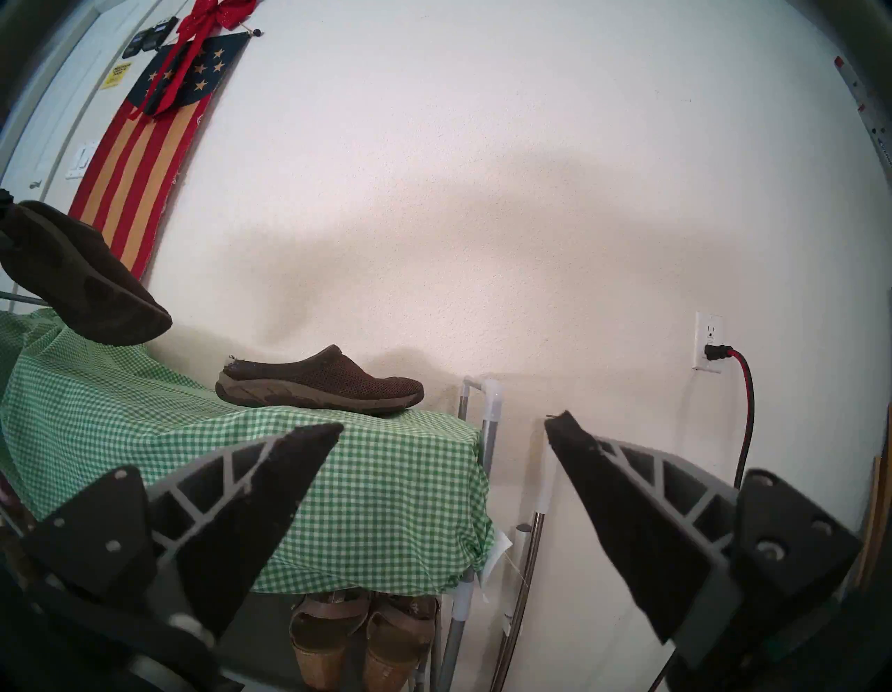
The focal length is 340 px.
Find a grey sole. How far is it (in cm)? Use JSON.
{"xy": [246, 392], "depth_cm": 36.2}
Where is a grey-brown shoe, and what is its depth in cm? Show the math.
Pixel: (326, 380)
Endpoints: (222, 371), (421, 384)
Span in pixels = sqrt((421 - 222)^2 + (384 - 371)^2) = 199 px
Physical span: about 24.9 cm
Depth = focal length * physical span / span in pixels = 340 * 24.9 / 199 = 42.5 cm
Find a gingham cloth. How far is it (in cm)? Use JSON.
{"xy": [391, 517], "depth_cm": 24.8}
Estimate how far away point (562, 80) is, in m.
0.676
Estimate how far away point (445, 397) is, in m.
0.588
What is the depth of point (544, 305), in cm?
61.0
